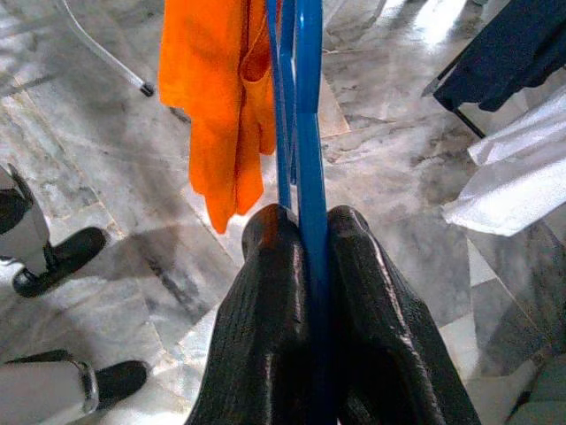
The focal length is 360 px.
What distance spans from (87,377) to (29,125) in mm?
665

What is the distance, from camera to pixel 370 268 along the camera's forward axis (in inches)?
2.57

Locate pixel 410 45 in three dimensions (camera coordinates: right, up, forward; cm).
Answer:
(43.3, 56.5, 122.6)

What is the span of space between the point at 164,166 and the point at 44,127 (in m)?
0.284

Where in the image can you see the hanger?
[304, 96]

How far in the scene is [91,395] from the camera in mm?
410

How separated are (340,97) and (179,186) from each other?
1.798ft

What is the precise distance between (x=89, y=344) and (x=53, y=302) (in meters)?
0.112

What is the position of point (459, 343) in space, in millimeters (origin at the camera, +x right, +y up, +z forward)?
(439, -337, 898)

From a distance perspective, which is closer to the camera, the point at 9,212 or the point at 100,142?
the point at 9,212

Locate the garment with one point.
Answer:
(212,96)

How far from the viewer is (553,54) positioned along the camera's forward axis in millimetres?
574

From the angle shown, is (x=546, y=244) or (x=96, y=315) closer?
(x=96, y=315)

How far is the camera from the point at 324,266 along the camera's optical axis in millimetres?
74

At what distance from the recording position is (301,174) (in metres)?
0.082

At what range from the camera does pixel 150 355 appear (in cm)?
71.5

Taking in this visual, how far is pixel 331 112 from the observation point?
1044 millimetres

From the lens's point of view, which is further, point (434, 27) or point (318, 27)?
point (434, 27)

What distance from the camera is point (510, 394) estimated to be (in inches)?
34.98
